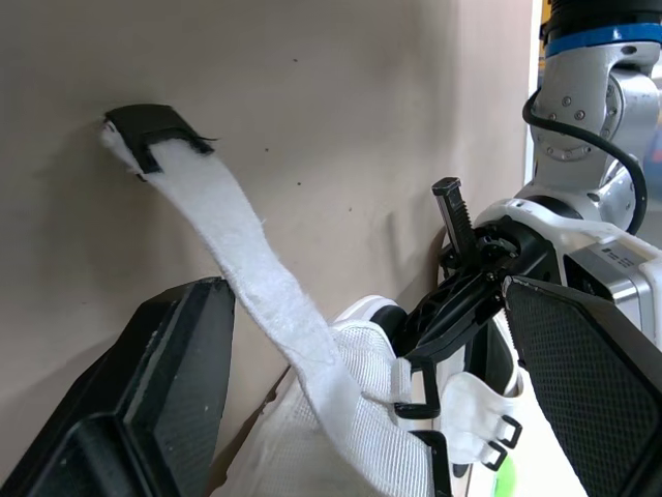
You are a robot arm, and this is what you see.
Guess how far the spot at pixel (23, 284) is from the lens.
About 3 inches.

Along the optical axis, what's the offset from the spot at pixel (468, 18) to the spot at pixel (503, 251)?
My estimate is -4 inches.

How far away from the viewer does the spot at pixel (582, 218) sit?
Roughly 9 inches.

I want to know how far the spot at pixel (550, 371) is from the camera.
About 3 inches from the camera.

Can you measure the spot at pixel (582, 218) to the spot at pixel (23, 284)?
About 10 inches, straight-line.

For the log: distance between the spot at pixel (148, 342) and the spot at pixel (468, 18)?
roughly 13 inches

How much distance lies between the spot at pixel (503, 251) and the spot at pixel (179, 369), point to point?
Approximately 7 inches.

